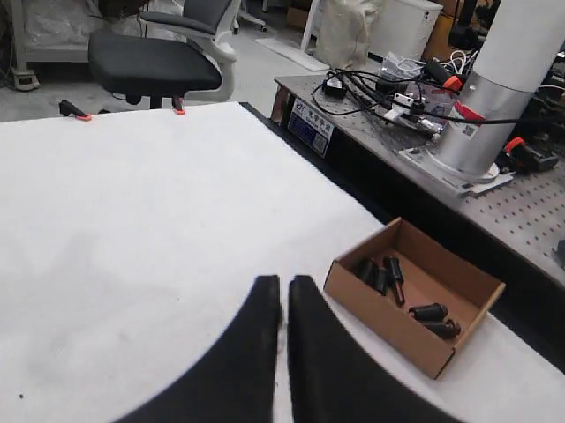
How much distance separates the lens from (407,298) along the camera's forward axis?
1.727 ft

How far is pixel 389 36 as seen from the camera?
15.253ft

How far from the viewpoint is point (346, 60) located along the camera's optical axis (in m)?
3.88

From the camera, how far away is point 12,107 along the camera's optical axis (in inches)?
80.30

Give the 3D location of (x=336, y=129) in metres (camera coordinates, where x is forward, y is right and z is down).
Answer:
(0.784, 0.091, -0.115)

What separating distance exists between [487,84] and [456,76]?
24.4 cm

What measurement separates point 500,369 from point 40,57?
2.42m

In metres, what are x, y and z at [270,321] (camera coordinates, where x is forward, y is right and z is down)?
(0.092, -0.003, 0.028)

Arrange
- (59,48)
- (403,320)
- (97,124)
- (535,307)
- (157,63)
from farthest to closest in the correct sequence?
(59,48)
(157,63)
(97,124)
(535,307)
(403,320)

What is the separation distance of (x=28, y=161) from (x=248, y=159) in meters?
0.31

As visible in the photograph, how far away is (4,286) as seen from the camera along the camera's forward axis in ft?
1.37

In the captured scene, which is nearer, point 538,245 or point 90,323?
point 90,323

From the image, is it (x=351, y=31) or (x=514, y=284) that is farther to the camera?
(x=351, y=31)

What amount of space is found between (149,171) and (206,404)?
0.59m

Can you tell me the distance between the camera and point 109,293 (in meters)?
0.44

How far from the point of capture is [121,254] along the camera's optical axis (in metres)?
0.48

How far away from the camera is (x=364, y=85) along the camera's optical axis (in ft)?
3.00

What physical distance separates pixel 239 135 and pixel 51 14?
2.03 meters

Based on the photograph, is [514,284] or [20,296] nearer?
[20,296]

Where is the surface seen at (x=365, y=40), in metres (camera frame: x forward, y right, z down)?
(3.796, 0.685, -1.326)

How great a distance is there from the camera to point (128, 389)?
365 mm

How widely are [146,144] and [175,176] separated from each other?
9.5cm

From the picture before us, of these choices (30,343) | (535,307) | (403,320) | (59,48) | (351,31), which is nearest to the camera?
(30,343)
